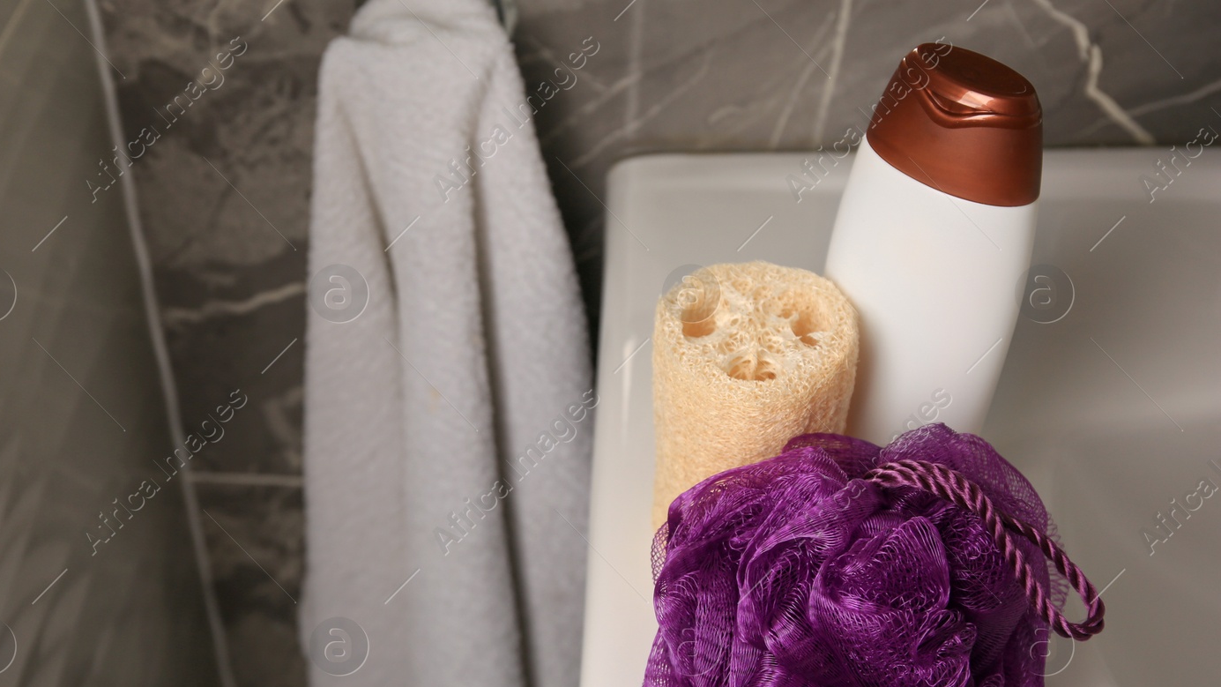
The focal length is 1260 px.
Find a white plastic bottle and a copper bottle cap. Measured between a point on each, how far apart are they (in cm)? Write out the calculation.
White plastic bottle: pixel (938, 240), depth ≈ 37.1 cm
Copper bottle cap: pixel (962, 126), depth ≈ 35.6 cm
Offset across the image ≈ 3.0 cm
Depth offset = 37.1 − 35.6 = 1.5 cm
Total distance = √(offset across the image² + depth offset²) = √(3.0² + 1.5²) = 3.4 cm
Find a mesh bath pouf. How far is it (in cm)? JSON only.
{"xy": [852, 632], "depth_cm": 33.8}
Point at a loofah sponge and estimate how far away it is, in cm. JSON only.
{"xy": [746, 369], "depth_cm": 38.4}
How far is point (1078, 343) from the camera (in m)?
0.492
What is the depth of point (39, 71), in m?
0.525
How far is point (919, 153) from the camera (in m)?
0.366
